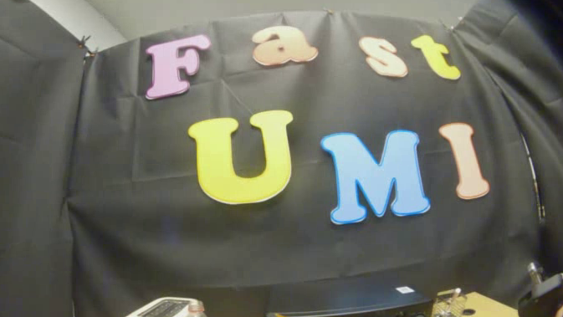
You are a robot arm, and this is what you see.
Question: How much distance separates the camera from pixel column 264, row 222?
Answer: 81.3 cm

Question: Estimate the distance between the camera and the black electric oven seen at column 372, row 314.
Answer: 40.1 cm

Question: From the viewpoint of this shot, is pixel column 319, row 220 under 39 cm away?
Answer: no

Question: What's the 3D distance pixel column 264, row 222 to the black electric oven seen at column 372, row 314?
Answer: 48.6 cm

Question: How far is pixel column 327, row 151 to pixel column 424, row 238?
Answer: 47.3 cm

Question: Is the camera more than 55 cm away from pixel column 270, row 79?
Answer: yes

